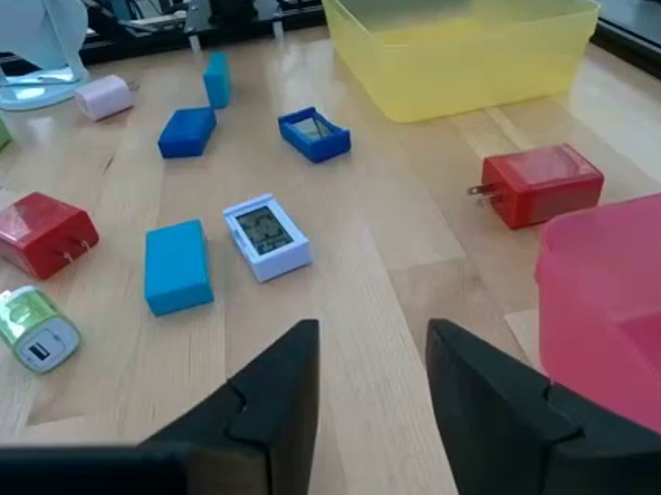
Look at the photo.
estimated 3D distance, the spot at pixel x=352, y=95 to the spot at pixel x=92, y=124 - 25.7 cm
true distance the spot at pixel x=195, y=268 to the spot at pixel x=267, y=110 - 24.1 cm
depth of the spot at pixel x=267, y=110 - 47.7 cm
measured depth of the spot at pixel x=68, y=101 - 55.3 cm
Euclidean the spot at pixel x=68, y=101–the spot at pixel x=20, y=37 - 7.3 cm
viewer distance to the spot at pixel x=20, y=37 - 52.3 cm
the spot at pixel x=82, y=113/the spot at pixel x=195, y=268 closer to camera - the spot at pixel x=195, y=268
